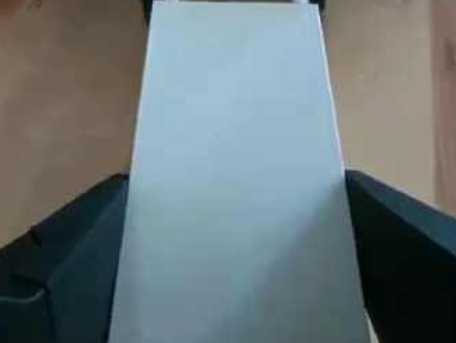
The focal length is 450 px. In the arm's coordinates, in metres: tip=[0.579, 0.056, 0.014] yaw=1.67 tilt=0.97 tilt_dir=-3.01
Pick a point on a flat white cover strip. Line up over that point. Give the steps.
Flat white cover strip: at (236, 149)
Spot straight below the gripper: (250, 193)
Gap right in the picture ≈ -0.004 m
Gap up in the picture ≈ 0.003 m
Picture right, in the arm's axes = (cos(yaw), sin(yaw)) = (cos(1.67), sin(1.67)) = (-0.099, 0.995)
Picture up, in the arm's axes = (-sin(yaw), cos(yaw)) = (-0.995, -0.099)
Move = gap right × picture right + gap up × picture up = -0.004 × (-0.099, 0.995) + 0.003 × (-0.995, -0.099) = (-0.003, -0.004) m
Goal = tip + move = (0.579, 0.056) + (-0.003, -0.004) = (0.576, 0.052) m
Distance to move = √((-0.003)² + (-0.004)²) = 0.005 m
Lined up before moving (within 0.02 m)? 0.005 < 0.02, so yes
